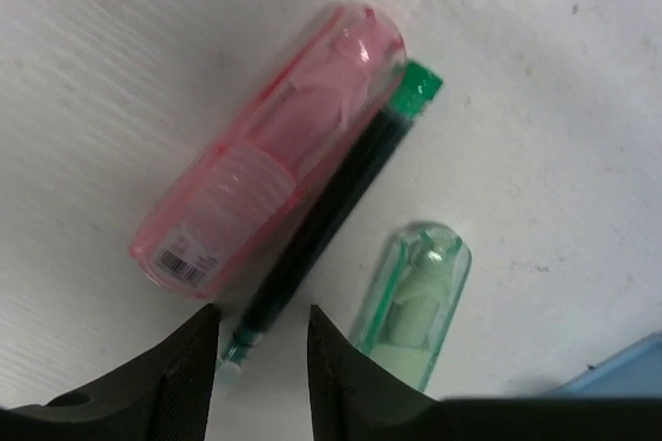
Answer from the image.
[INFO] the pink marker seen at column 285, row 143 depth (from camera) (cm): 11.0
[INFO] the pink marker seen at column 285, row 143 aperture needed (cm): 2.7
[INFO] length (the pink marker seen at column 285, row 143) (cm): 8.5
